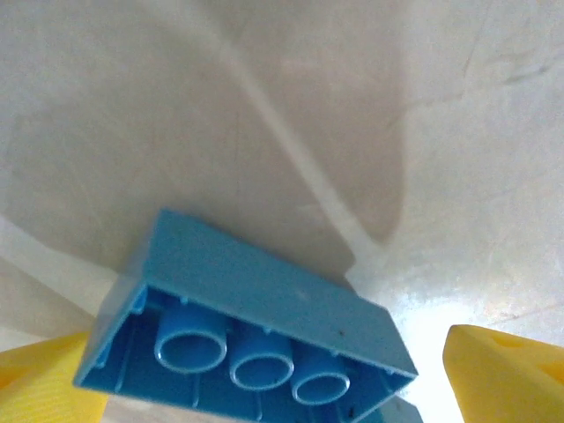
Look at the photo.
Using depth, how far is the table at x=370, y=97 from the blue lego at x=256, y=308? (Unit: m) Return JSON.
=> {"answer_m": 0.045}
Is the table at x=370, y=97 less than 0.03 metres away from where the picture was taken? Return JSON.
=> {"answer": false}
which of the spot at pixel x=279, y=166 and the spot at pixel x=427, y=380 does the camera see from farther away
Return JSON.
=> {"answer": "spot at pixel x=427, y=380"}
What distance is the blue lego at x=256, y=308 from the camera at? (Unit: m) Return JSON.
=> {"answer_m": 0.065}
Where along the depth axis is the spot at pixel x=142, y=136, counting from the camera? (Unit: m) Return JSON.
=> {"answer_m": 0.063}
distance camera the spot at pixel x=83, y=141
(Unit: m) Return JSON.
=> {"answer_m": 0.062}
Guess how far the spot at pixel x=506, y=48 is from the lens. (Unit: m) Return JSON.
=> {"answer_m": 0.062}
